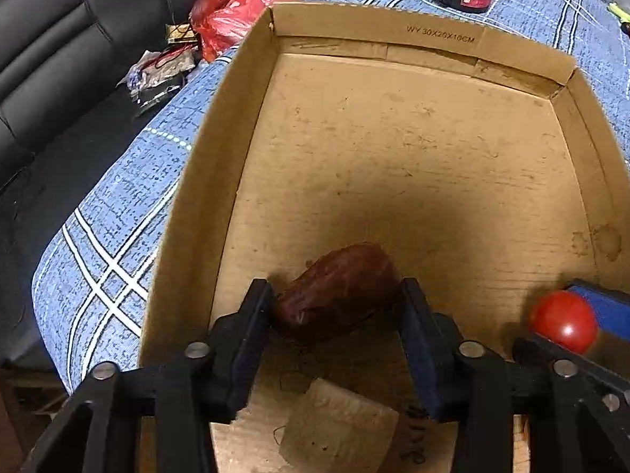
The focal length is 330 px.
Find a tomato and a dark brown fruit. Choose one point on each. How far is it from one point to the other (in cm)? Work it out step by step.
Tomato: at (563, 318), depth ≈ 9.6 cm
Dark brown fruit: at (354, 282), depth ≈ 10.2 cm
Offset across the image ≈ 8.2 cm
Depth offset = 10.2 − 9.6 = 0.6 cm
Straight-line distance = √(offset across the image² + depth offset²) = √(8.2² + 0.6²) = 8.2 cm
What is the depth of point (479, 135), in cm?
16.7
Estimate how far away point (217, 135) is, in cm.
13.0
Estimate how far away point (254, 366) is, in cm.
8.5
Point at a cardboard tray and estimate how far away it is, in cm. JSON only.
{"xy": [463, 147], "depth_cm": 16.2}
